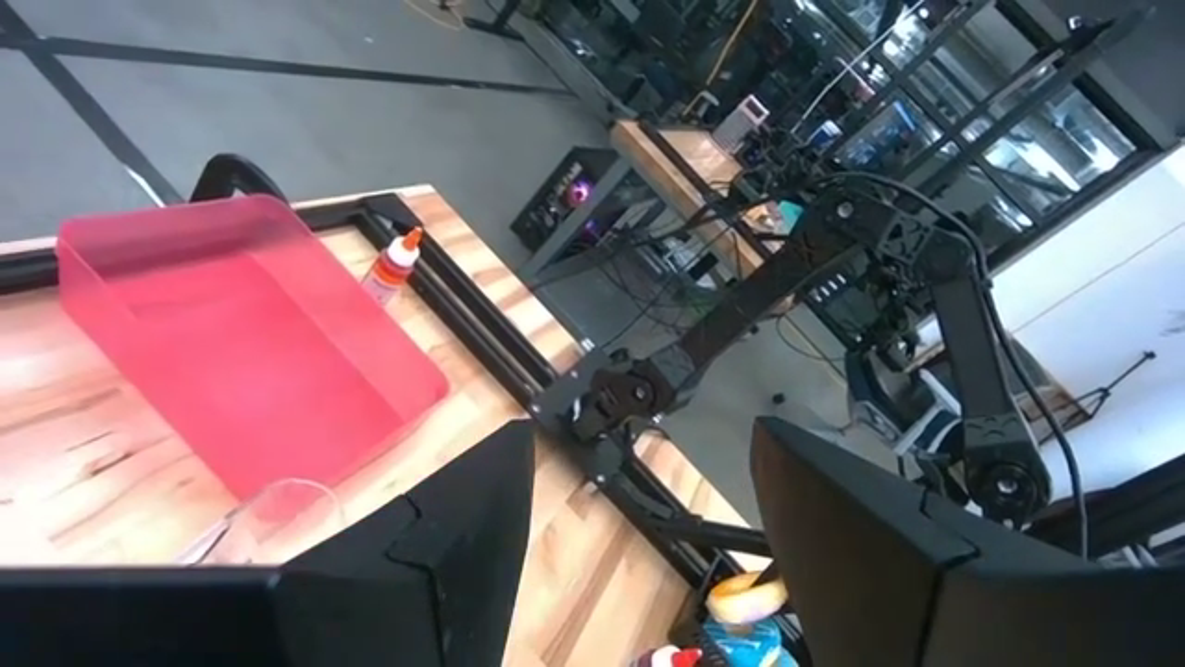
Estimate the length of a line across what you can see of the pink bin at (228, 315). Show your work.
Physical span ~ 20.0 cm
Opposite edges: (152, 405), (323, 246)
Apparent span = sqrt((323 - 152)**2 + (405 - 246)**2) = 233 px
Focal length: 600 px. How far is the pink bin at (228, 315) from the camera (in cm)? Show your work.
Distance from the camera = focal length * physical span / apparent span = 600 * 20.0 / 233 = 51.5 cm
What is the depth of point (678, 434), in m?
2.505
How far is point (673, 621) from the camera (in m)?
0.640
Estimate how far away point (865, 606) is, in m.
0.071
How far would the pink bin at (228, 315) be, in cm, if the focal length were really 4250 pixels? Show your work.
Distance from the camera = focal length * physical span / apparent span = 4250 * 20.0 / 233 = 364.8 cm
